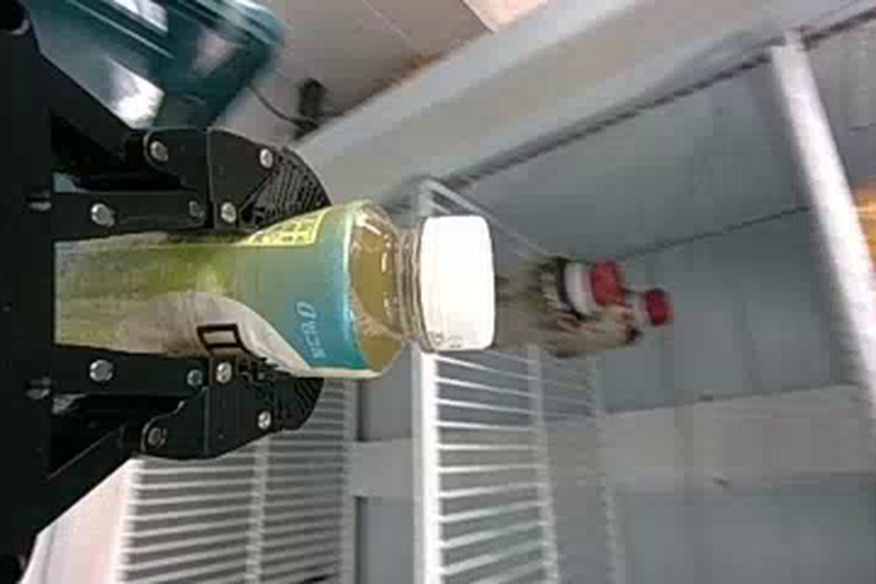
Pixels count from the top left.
Input: To grasp the white cap, what opening width is needed, in cm? A rough figure will do. Use a full sentence.
Output: The breadth of the white cap is about 2 centimeters.
Input: Give the true size of the white cap along its longest axis. Report lengths in cm. A rough figure will do. Use a full sentence.
Output: The object referred to as the white cap is roughly 4 centimeters long.
Input: What depth does the camera see the white cap at, in cm? A rough figure will do. Use a full sentence.
Output: The z-distance from the camera to the white cap is 14 centimeters.
